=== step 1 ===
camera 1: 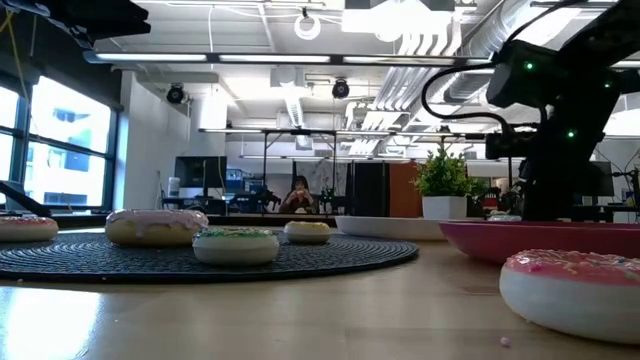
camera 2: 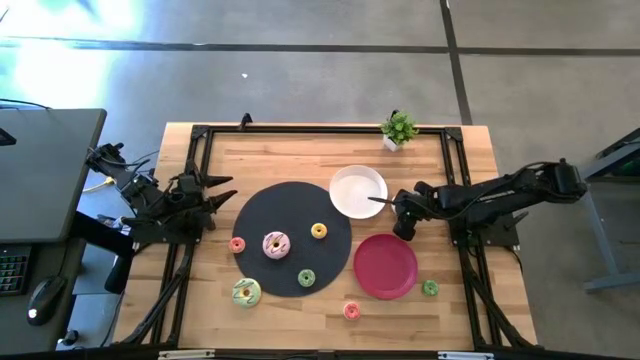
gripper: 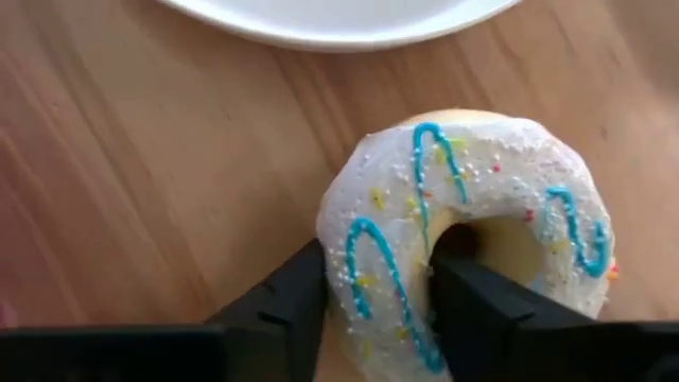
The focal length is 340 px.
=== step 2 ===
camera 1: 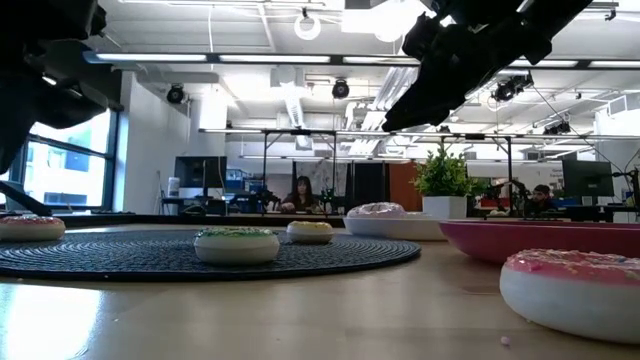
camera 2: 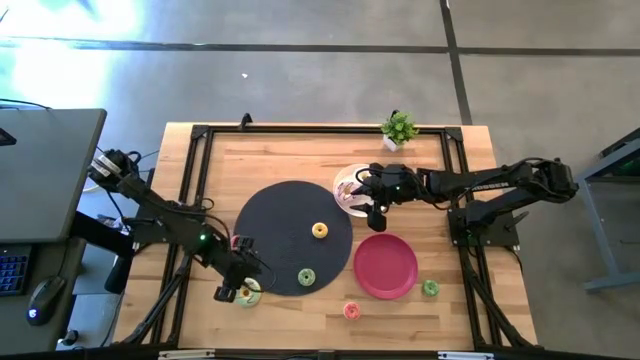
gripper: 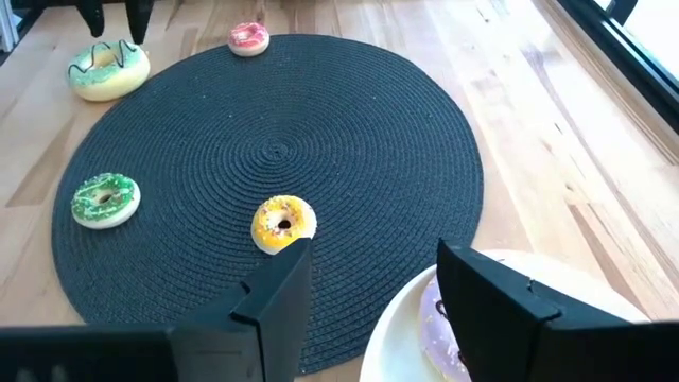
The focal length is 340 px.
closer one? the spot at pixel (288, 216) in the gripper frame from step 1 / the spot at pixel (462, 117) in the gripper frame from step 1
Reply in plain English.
Of the two, the spot at pixel (288, 216) in the gripper frame from step 1 and the spot at pixel (462, 117) in the gripper frame from step 1, the one nearest the camera is the spot at pixel (462, 117) in the gripper frame from step 1.
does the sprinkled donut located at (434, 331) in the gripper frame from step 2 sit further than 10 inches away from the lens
no
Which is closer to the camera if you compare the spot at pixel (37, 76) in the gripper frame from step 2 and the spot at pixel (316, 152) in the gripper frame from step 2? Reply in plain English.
From the camera's viewpoint, the closer of the spot at pixel (37, 76) in the gripper frame from step 2 and the spot at pixel (316, 152) in the gripper frame from step 2 is the spot at pixel (316, 152) in the gripper frame from step 2.
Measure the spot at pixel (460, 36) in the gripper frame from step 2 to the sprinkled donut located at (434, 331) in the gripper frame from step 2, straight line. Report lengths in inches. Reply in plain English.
The Euclidean distance from the spot at pixel (460, 36) in the gripper frame from step 2 to the sprinkled donut located at (434, 331) in the gripper frame from step 2 measures 14.5 inches.
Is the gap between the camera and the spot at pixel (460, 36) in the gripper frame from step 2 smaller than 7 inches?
no
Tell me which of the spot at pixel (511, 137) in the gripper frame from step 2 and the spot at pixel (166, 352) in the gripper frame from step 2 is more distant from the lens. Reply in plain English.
Between the spot at pixel (511, 137) in the gripper frame from step 2 and the spot at pixel (166, 352) in the gripper frame from step 2, the one lying at greater depth is the spot at pixel (511, 137) in the gripper frame from step 2.
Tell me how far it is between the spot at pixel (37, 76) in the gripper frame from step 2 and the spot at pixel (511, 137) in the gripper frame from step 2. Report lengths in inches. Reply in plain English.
The spot at pixel (37, 76) in the gripper frame from step 2 and the spot at pixel (511, 137) in the gripper frame from step 2 are 21.0 inches apart.
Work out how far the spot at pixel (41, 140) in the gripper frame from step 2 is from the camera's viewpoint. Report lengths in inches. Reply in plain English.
The distance between the lens and the spot at pixel (41, 140) in the gripper frame from step 2 is 13.4 inches.
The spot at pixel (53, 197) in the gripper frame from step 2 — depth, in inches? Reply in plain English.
The depth of the spot at pixel (53, 197) in the gripper frame from step 2 is 11.8 inches.
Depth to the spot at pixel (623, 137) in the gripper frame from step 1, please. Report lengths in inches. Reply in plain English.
The spot at pixel (623, 137) in the gripper frame from step 1 lies at roughly 4.5 inches from the camera.
